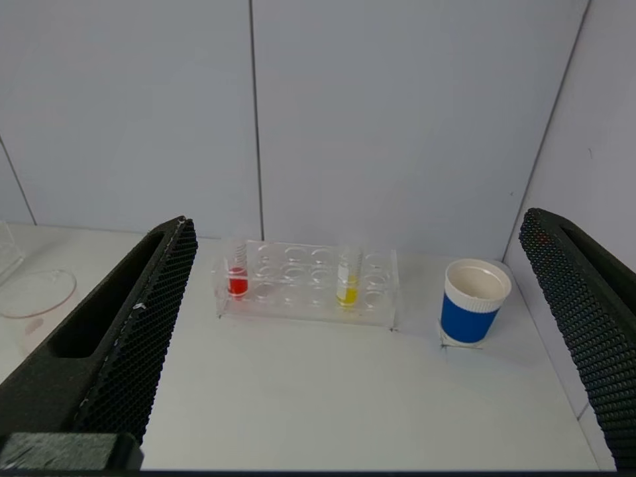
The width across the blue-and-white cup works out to 6.5 centimeters.
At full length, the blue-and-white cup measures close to 10.6 centimeters.
